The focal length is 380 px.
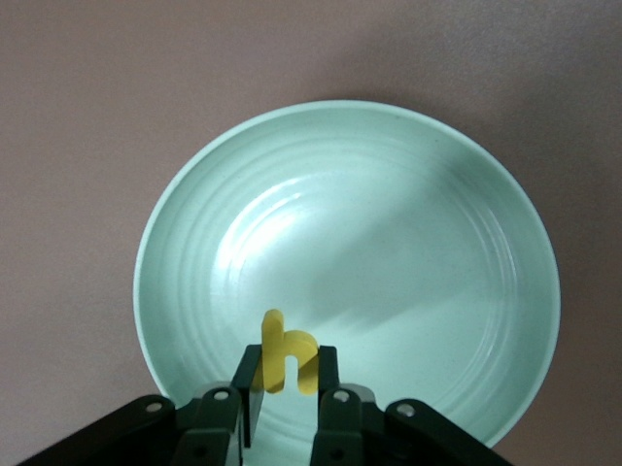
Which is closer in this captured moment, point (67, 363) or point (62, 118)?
point (62, 118)

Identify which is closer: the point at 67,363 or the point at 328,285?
the point at 328,285

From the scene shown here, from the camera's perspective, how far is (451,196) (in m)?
0.176

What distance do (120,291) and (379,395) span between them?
0.157m

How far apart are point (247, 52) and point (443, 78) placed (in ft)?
0.310

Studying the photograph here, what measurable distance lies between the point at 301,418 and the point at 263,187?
0.434 feet

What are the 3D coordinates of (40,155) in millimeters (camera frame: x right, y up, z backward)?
(-147, 44, -201)

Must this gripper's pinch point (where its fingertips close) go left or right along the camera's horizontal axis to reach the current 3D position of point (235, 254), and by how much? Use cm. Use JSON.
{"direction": "left", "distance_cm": 3.1}

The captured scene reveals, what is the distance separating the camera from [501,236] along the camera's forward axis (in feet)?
0.570

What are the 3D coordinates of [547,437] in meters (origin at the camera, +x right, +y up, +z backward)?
(0.132, -0.113, -0.210)

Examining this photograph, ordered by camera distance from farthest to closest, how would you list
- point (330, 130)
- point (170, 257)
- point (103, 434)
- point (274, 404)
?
point (274, 404) > point (170, 257) > point (330, 130) > point (103, 434)

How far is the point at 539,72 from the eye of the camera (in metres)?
0.172

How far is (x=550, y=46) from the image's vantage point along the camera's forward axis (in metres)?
0.170

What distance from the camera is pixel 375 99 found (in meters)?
0.181

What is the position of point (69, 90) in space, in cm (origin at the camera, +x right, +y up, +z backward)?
(-12.6, 7.6, -19.2)

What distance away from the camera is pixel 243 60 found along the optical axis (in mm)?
182

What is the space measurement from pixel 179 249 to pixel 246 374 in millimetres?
84

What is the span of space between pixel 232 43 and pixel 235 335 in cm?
15.1

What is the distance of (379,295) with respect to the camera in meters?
0.195

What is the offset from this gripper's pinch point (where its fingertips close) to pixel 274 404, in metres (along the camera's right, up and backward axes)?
(-0.012, -0.033, -0.049)

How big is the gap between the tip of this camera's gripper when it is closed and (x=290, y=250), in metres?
0.063

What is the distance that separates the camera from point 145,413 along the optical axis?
0.106 m

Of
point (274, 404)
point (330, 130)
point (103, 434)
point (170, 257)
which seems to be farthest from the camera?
point (274, 404)

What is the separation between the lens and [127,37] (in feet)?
0.605

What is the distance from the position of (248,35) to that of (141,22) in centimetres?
5.4

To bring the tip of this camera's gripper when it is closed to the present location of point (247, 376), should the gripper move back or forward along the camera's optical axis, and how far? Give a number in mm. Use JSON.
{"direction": "back", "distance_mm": 31}
